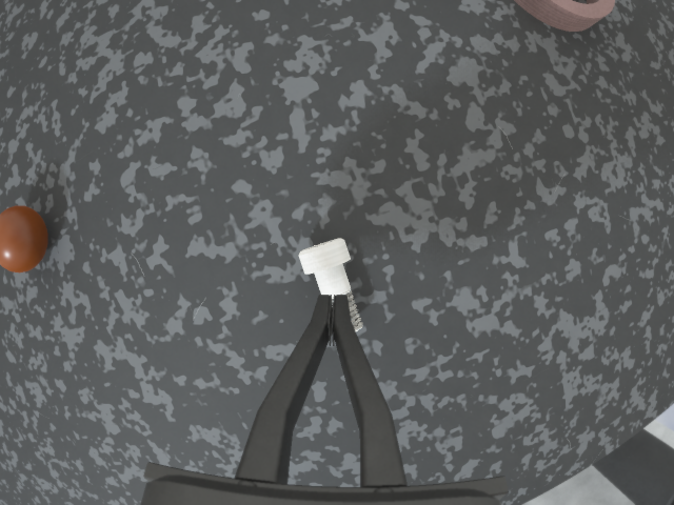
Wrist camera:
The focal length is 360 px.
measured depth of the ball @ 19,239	15.7 cm
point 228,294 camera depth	19.7 cm
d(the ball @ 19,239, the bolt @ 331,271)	18.9 cm
